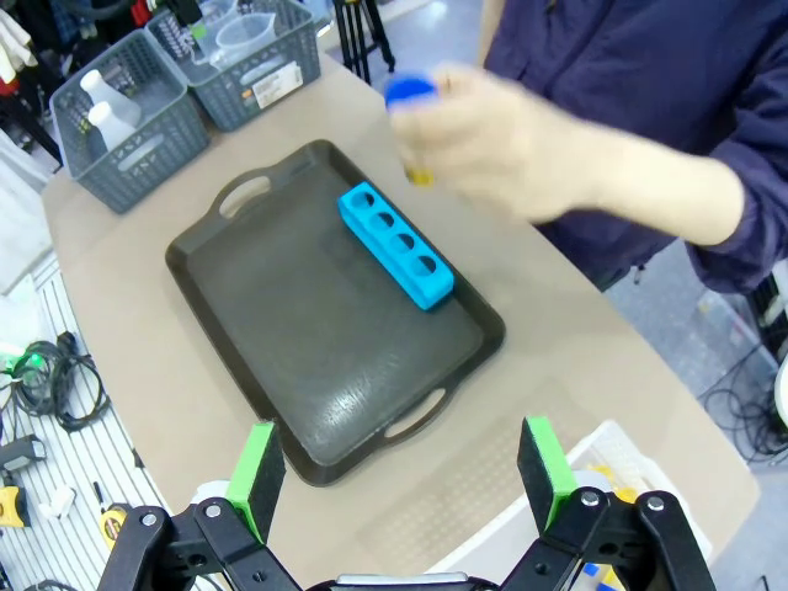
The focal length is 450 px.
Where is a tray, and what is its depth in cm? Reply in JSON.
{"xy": [308, 333], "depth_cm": 53.7}
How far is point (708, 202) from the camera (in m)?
0.29
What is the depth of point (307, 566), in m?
0.45
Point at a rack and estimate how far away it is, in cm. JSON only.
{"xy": [394, 244], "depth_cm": 50.7}
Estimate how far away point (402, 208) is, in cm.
59.3
